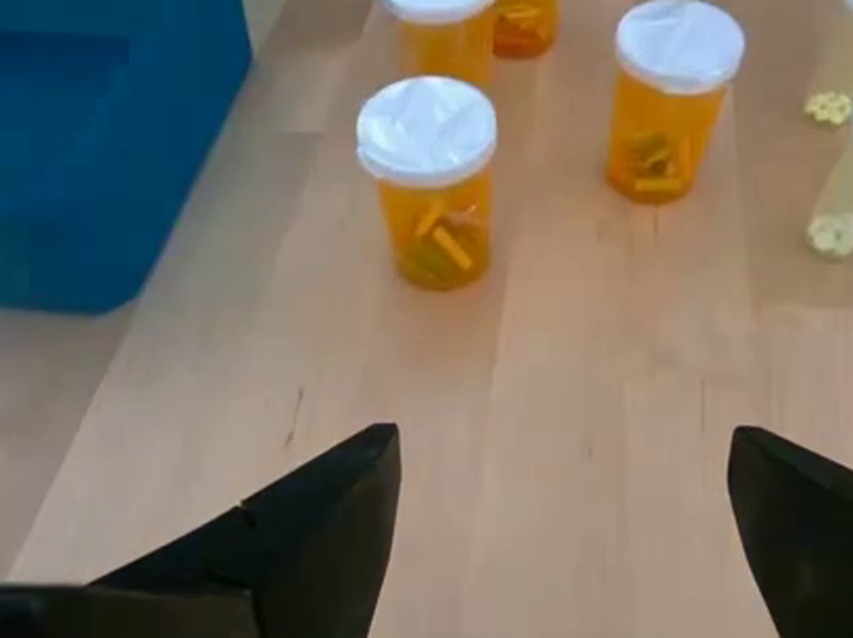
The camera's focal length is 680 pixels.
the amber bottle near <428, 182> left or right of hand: left
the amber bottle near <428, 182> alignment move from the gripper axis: left 1.3 in, then up 1.2 in
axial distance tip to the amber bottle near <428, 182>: 4.8 in
